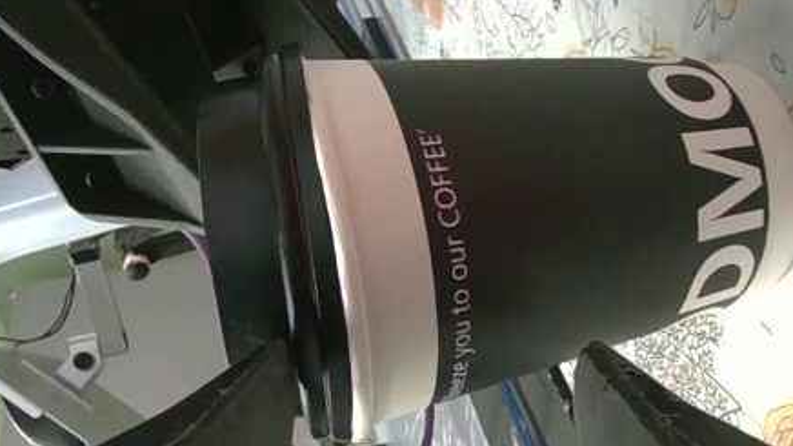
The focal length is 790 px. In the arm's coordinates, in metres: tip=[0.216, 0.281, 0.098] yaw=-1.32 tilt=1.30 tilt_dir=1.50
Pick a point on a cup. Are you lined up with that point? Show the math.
Cup: at (548, 228)
Spot straight below the gripper: (484, 341)
Error right in the image: about -0.004 m
Error up in the image: about 0.021 m
Image right, in the arm's axes = (cos(yaw), sin(yaw)) = (cos(-1.32), sin(-1.32)) = (0.248, -0.969)
Image up, in the arm's axes = (-sin(yaw), cos(yaw)) = (0.969, 0.248)
Move = error right * image right + error up * image up = -0.004 * (0.248, -0.969) + 0.021 * (0.969, 0.248) = (0.019, 0.009) m
New position = tip + move = (0.216, 0.281) + (0.019, 0.009) = (0.235, 0.290) m
Length of the move = sqrt(0.019^2 + 0.009^2) = 0.021 m
Lined up (within 0.02 m)? 0.021 >= 0.02, so no
